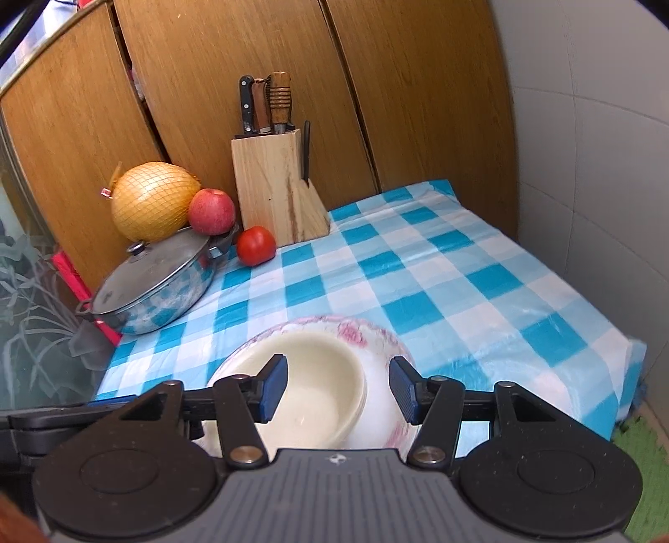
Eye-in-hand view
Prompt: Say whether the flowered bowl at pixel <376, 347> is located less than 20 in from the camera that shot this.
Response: Yes

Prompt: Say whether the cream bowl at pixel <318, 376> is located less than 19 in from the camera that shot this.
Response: Yes

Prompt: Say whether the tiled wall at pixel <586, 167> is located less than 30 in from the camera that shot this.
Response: Yes

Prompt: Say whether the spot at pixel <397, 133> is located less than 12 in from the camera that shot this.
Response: No

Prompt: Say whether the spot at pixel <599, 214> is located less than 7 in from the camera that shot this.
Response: No

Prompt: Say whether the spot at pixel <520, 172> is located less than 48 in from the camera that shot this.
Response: Yes

